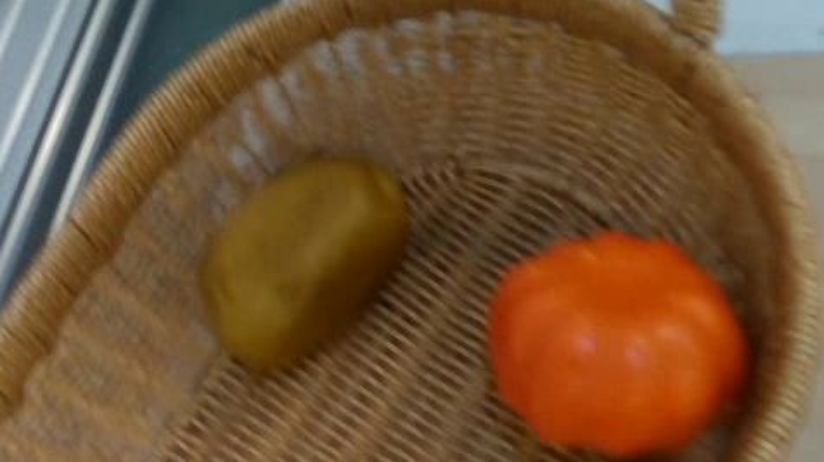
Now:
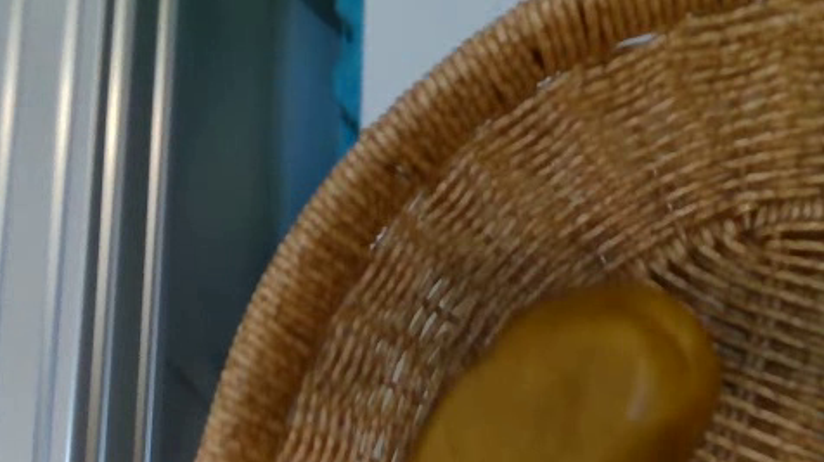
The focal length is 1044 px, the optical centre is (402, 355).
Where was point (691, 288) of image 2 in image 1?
[420, 194]
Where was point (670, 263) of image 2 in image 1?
[413, 178]
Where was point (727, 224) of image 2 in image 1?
[450, 162]
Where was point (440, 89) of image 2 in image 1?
[288, 11]
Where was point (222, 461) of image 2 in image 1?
[101, 193]
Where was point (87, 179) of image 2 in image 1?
[59, 69]
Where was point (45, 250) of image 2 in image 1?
[13, 109]
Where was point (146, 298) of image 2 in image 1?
[76, 167]
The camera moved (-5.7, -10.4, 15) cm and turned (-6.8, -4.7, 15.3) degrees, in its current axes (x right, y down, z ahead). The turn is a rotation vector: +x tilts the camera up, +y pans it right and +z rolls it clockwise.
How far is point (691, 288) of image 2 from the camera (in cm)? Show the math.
Same point in image 1: (420, 194)
Lens distortion: small
With the camera's turn undone = (420, 194) rotated by (6.8, 4.7, -15.3) degrees = (445, 54)
Disparity in x = 445 - 691 = -246 px
Pixels from centre = 445 - 402 = 43 px
Depth = (focal length * move right - pixels from centre * move ahead) / disparity = (1044 * (-5.7) - 43 * 15) / (-246) = (-5950.8 - 645) / (-246) = -6595.8 / (-246) = 26.8 cm
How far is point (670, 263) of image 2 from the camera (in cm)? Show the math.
Same point in image 1: (413, 178)
Lens distortion: small
With the camera's turn undone = (413, 178) rotated by (6.8, 4.7, -15.3) degrees = (434, 40)
Disparity in x = 434 - 670 = -236 px
Pixels from centre = 434 - 402 = 32 px
Depth = (focal length * move right - pixels from centre * move ahead) / disparity = (1044 * (-5.7) - 32 * 15) / (-236) = (-5950.8 - 480) / (-236) = -6430.8 / (-236) = 27.2 cm
